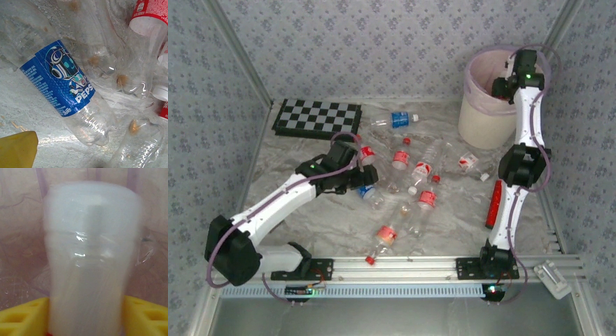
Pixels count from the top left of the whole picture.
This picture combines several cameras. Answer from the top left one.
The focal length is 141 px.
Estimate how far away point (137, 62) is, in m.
0.267
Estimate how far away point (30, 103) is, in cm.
19.6
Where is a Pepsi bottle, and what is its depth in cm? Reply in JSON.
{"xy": [61, 86], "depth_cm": 15.4}
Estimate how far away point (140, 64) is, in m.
0.270
